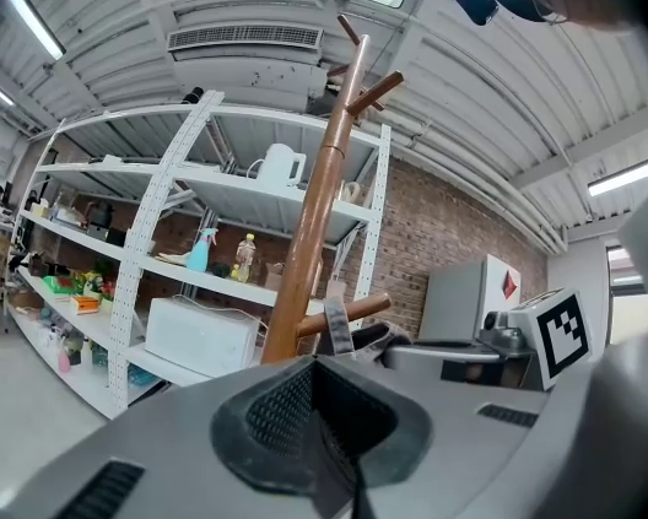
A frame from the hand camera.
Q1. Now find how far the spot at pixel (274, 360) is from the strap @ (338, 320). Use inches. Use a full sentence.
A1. The strap @ (338, 320) and the spot at pixel (274, 360) sit about 2.7 in from each other.

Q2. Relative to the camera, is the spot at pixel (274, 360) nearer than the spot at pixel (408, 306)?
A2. Yes.

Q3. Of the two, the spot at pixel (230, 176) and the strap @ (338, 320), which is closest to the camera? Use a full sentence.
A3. Weighing the spot at pixel (230, 176) against the strap @ (338, 320) for camera distance, the nearer is the strap @ (338, 320).

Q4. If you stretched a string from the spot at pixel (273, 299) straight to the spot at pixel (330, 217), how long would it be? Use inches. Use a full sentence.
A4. The distance separating the spot at pixel (273, 299) and the spot at pixel (330, 217) is roughly 17.8 in.

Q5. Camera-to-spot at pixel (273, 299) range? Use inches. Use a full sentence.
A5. The z-distance from the camera to the spot at pixel (273, 299) is 25.1 in.

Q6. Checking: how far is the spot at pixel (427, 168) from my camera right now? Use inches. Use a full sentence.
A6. The distance between the lens and the spot at pixel (427, 168) is 66.3 in.

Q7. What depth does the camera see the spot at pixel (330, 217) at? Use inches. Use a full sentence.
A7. The z-distance from the camera to the spot at pixel (330, 217) is 33.3 in.

